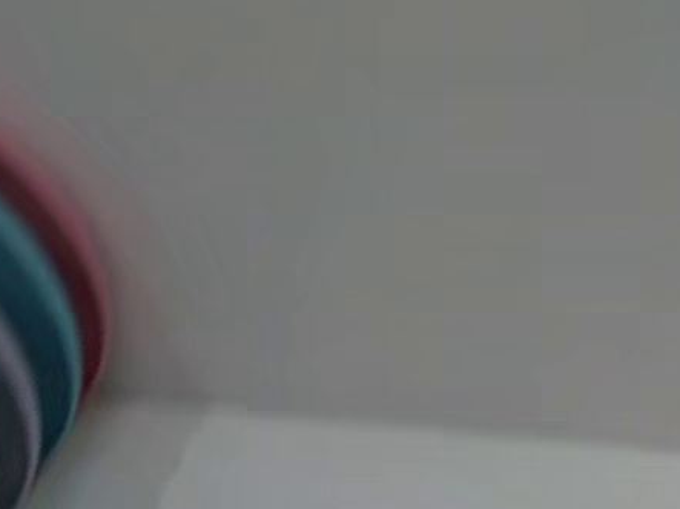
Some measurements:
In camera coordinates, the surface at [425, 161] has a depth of 35 cm.
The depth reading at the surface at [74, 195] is 40 cm.
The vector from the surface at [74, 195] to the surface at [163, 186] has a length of 4 cm.
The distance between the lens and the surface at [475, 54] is 32 cm.
